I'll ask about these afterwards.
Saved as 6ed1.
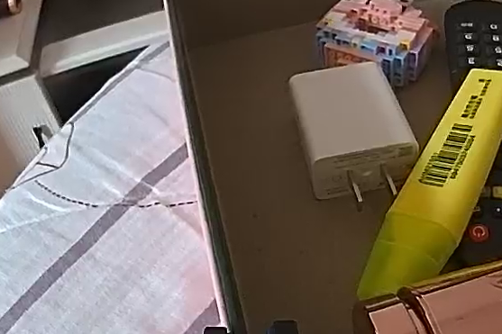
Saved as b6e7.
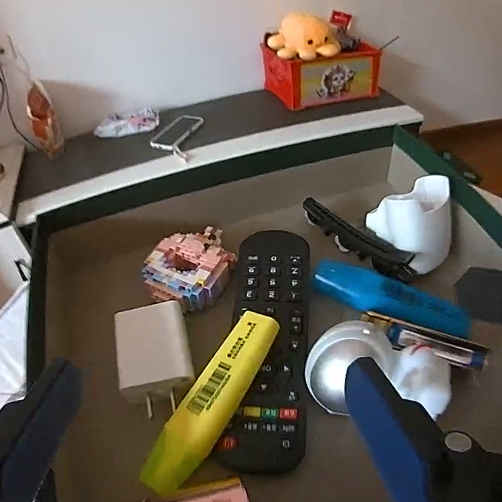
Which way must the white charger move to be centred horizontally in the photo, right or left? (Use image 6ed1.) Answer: left
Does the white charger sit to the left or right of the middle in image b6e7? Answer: left
